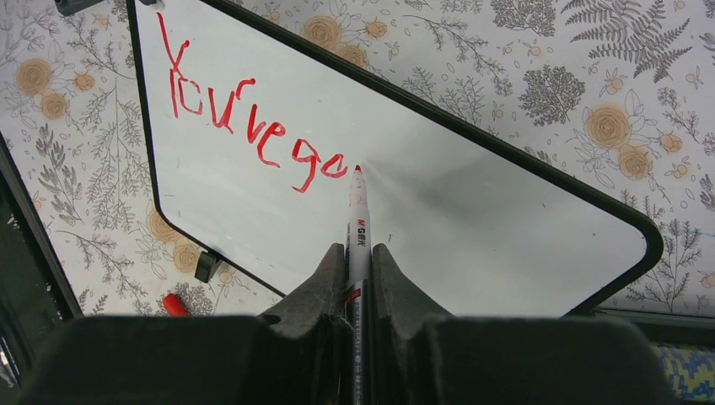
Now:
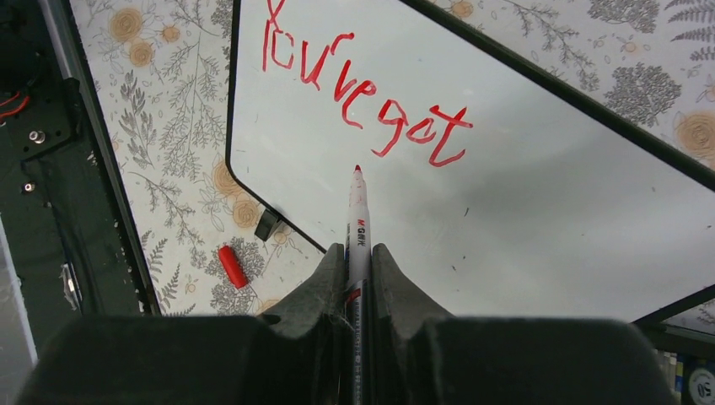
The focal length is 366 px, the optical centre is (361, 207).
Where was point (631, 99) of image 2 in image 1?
[543, 100]
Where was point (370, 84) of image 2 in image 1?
[279, 126]
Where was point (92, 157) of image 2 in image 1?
[12, 220]
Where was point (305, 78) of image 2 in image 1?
[217, 123]
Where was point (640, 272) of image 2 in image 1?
[551, 277]
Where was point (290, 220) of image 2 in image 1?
[230, 259]
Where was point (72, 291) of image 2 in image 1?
[6, 367]
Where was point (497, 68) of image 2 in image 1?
[389, 105]
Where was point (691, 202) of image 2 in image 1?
[578, 211]
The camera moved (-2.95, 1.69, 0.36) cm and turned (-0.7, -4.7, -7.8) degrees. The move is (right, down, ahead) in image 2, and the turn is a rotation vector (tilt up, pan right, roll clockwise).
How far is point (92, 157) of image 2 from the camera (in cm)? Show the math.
Same point in image 1: (12, 220)
Lens distortion: small
Without the rotation = (12, 220) rotated by (0.7, 4.7, 7.8) degrees = (67, 173)
Parallax in x = 67 − 92 = -25 px
Pixels from centre = 67 − 361 = -294 px
Depth = (focal length × move right − pixels from centre × move ahead) / parallax = (366 × (-2.95) − (-294) × 0.36) / (-25) = (-1079.7 − (-105.84)) / (-25) = -973.86 / (-25) = 39.0 cm
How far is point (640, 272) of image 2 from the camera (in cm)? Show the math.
Same point in image 1: (551, 277)
Lens distortion: small
Without the rotation = (551, 277) rotated by (0.7, 4.7, 7.8) degrees = (578, 304)
Parallax in x = 578 − 640 = -62 px
Pixels from centre = 578 − 361 = 217 px
Depth = (focal length × move right − pixels from centre × move ahead) / parallax = (366 × (-2.95) − 217 × 0.36) / (-62) = (-1079.7 − 78.12) / (-62) = -1157.82 / (-62) = 18.7 cm
